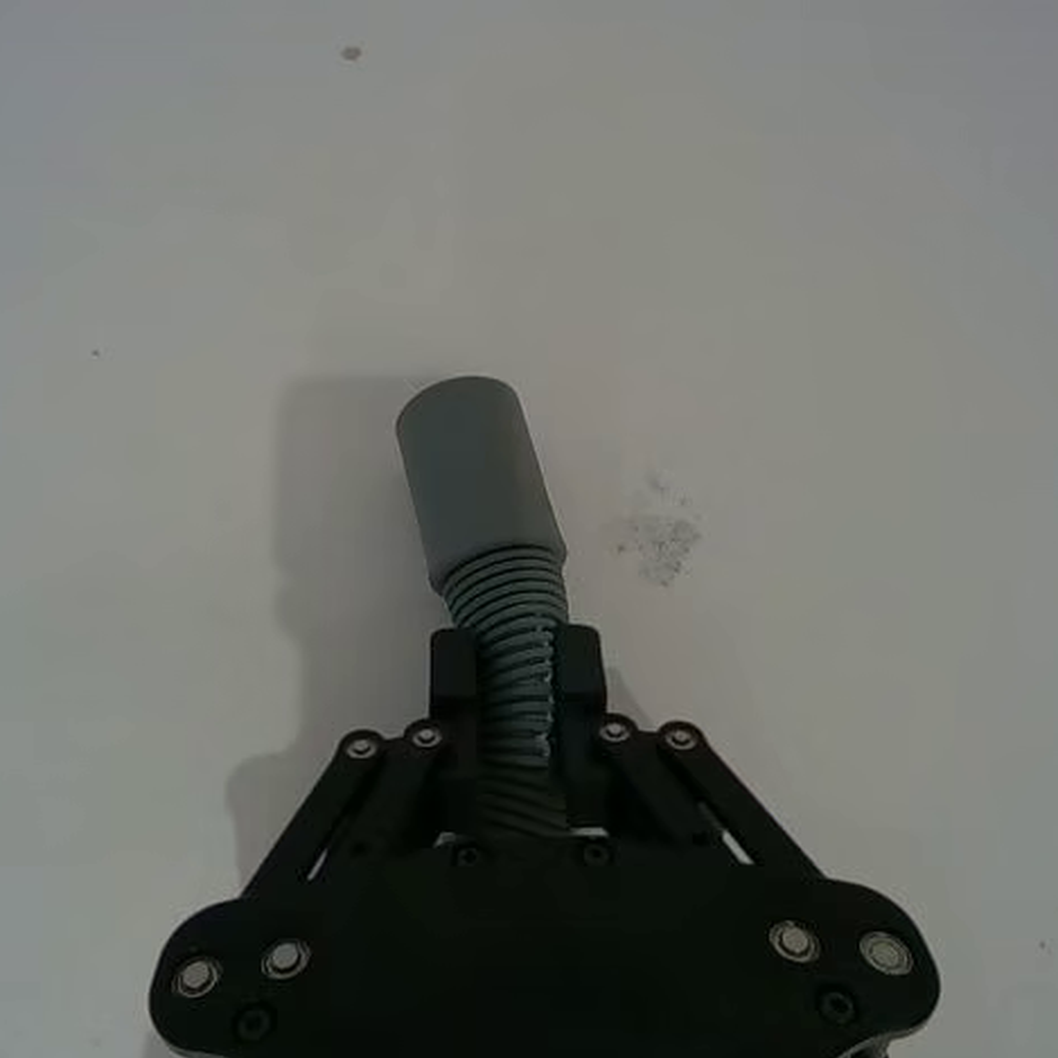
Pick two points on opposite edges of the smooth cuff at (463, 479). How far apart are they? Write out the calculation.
Real span ≈ 2.7 cm
Edge pixels: (411, 494), (535, 460)
Apparent span = √((535 − 411)² + (494 − 460)²) = 129 px
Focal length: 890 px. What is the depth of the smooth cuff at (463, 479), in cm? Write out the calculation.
Depth = focal length × real span / apparent span = 890 × 2.7 / 129 = 18.6 cm
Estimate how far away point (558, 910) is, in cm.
11.0
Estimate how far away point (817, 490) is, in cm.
22.3
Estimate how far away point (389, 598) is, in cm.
21.1
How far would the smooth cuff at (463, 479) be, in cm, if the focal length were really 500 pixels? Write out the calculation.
Depth = focal length × real span / apparent span = 500 × 2.7 / 129 = 10.5 cm
